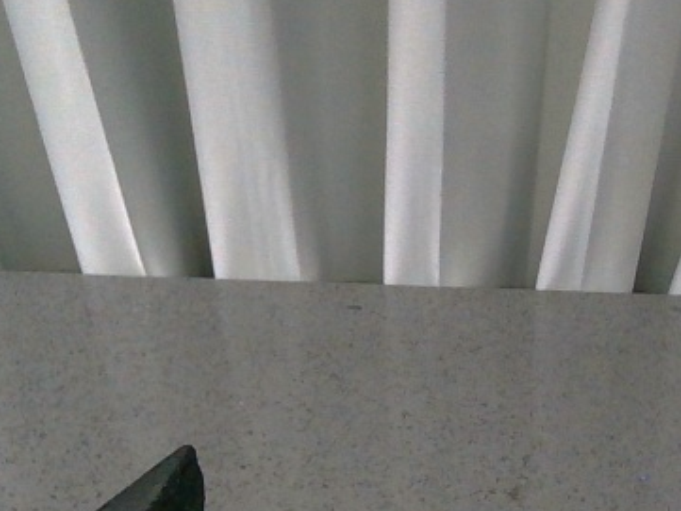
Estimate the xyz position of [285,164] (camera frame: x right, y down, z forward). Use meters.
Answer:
(-0.042, -0.072, 0.625)

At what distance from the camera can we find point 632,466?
453 millimetres

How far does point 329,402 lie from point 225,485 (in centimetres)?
9.8

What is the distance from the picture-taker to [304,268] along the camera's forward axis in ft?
2.228

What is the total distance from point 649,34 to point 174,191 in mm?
411

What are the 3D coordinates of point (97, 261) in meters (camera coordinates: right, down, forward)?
(-0.213, 0.007, 0.701)

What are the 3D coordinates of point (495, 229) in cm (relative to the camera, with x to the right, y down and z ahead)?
(13.5, -2.3, 64.9)

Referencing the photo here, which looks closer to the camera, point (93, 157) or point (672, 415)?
point (672, 415)

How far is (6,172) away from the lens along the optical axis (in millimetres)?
704

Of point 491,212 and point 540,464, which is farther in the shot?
point 491,212

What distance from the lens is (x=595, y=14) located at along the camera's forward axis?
20.68 inches

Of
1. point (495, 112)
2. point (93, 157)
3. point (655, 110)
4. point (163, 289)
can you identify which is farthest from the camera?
point (163, 289)

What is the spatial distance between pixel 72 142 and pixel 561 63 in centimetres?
39.0

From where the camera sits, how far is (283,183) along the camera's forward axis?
0.633m

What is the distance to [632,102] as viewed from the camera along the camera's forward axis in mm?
551

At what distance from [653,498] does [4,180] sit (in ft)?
1.957

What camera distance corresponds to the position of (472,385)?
1.757 feet

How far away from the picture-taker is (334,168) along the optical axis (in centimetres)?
65.3

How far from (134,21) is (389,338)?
31.2 cm

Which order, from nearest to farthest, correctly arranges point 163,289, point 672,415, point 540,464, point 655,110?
point 540,464 → point 672,415 → point 655,110 → point 163,289

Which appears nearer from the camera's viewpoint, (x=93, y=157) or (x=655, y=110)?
(x=655, y=110)

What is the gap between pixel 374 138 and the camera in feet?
2.081

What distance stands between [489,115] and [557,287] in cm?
16.7
